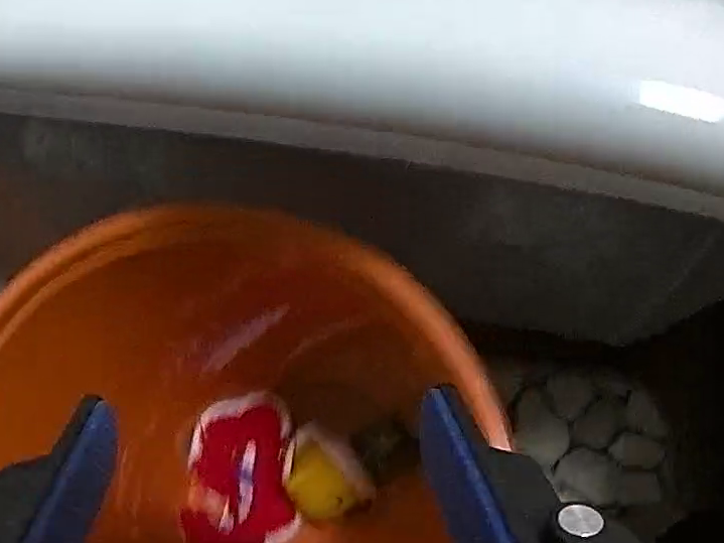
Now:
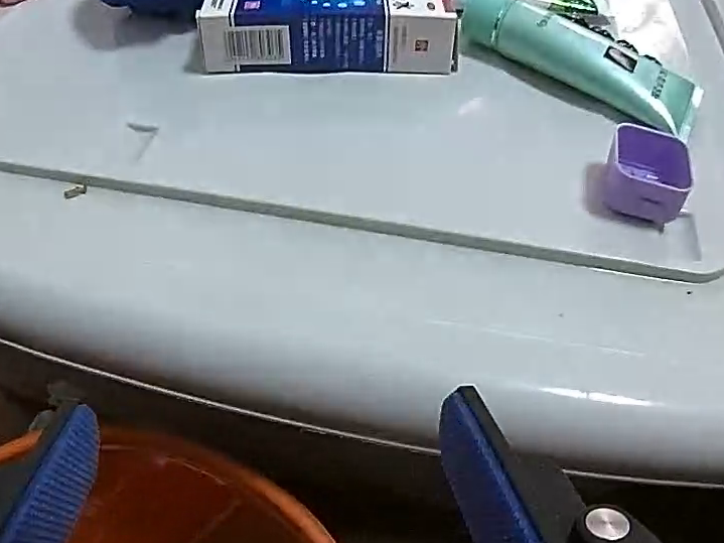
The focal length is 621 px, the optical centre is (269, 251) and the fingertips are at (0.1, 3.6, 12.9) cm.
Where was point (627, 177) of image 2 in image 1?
out of view
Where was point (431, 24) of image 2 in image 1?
out of view
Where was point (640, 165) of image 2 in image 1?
out of view
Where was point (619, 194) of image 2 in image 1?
out of view
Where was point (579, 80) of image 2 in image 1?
out of view
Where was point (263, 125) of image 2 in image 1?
out of view
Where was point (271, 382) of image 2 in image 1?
[367, 97]
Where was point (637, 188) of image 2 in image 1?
out of view
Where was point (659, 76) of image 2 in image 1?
out of view
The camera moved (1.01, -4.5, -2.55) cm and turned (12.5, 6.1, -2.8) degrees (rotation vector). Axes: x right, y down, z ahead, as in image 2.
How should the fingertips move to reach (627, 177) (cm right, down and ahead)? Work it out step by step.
In image 1: out of view, so can't triangulate
Estimated depth: about 19.3 cm
Right of the camera: about 12.7 cm
Down from the camera: about -2.6 cm
From the fingertips = (right, down, depth) - fingertips = (12.7, -2.6, 19.3) - (0.1, 3.6, 12.9) = (12.6, -6.2, 6.4) cm
Between the fingers? no
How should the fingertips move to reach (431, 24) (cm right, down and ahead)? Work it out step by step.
In image 1: out of view, so can't triangulate
Estimated depth: about 25.0 cm
Right of the camera: about 7.0 cm
Down from the camera: about -9.8 cm
From the fingertips = (right, down, depth) - fingertips = (7.0, -9.8, 25.0) - (0.1, 3.6, 12.9) = (6.9, -13.4, 12.1) cm
Between the fingers? no
